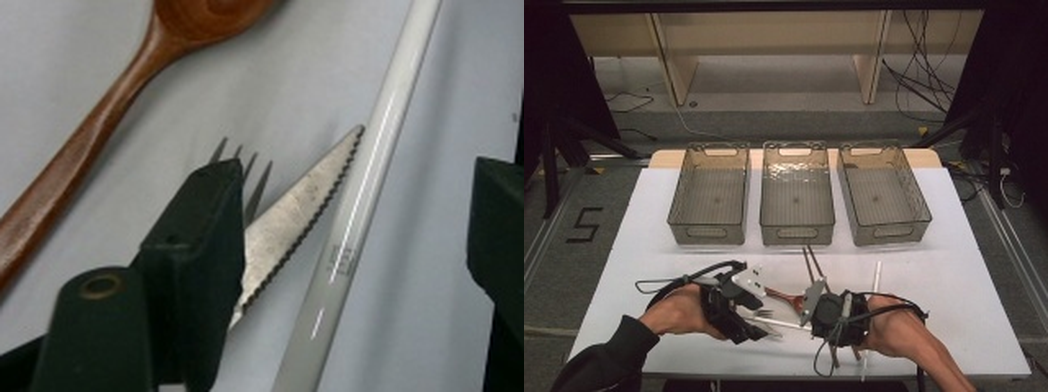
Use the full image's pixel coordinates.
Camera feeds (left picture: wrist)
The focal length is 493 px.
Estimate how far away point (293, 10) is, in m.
0.187
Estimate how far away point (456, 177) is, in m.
0.179
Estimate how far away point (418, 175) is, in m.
0.178
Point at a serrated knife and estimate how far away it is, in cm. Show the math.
Position in the image: (295, 218)
Opposite edges: (271, 209), (303, 235)
Apparent size = sqrt((303 - 271)**2 + (235 - 209)**2) = 41 px
True size ~ 1.3 cm
Depth = focal length * true size / apparent size = 493 * 1.3 / 41 = 15.6 cm
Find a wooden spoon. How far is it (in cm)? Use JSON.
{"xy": [177, 25], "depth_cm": 16.9}
